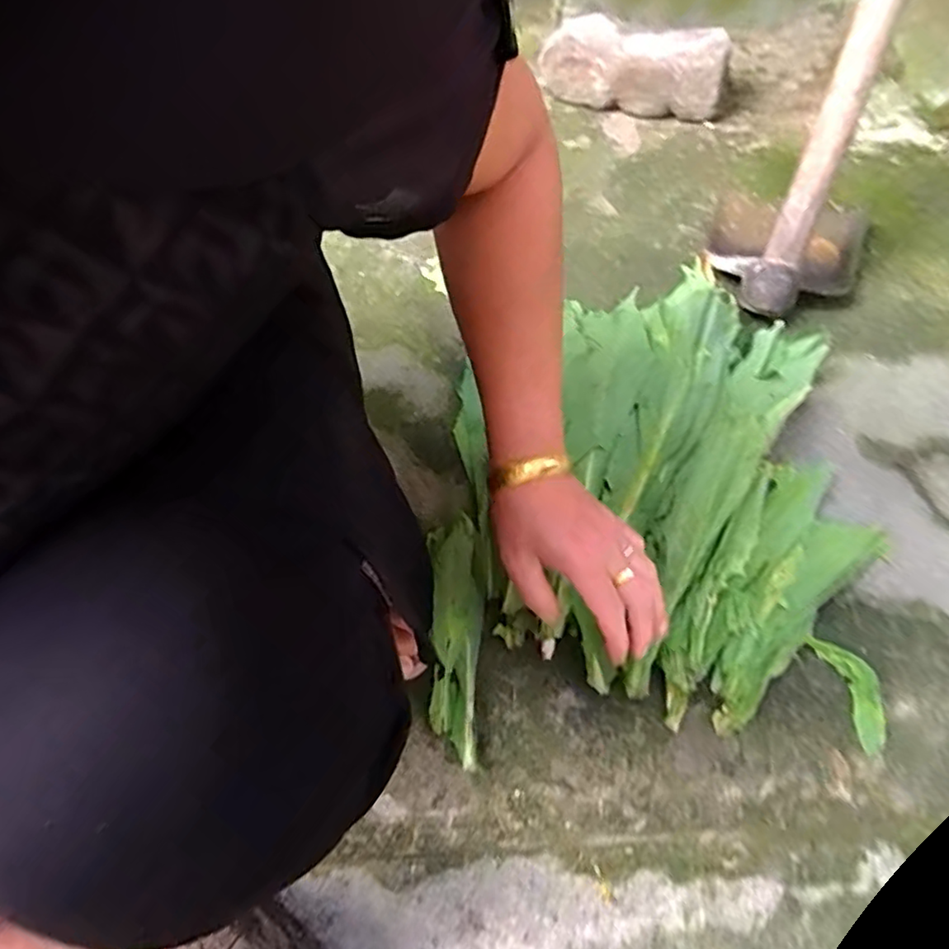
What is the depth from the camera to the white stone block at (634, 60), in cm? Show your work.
Edges: (537, 56), (724, 79)
True size parallel to the image plane ≈ 30.1 cm
Apparent size = √((724 − 537)² + (79 − 56)²) = 188 px
Focal length ≈ 620 px
Distance = focal length × true size ÷ apparent size = 620 × 30.1 ÷ 188 = 99.3 cm
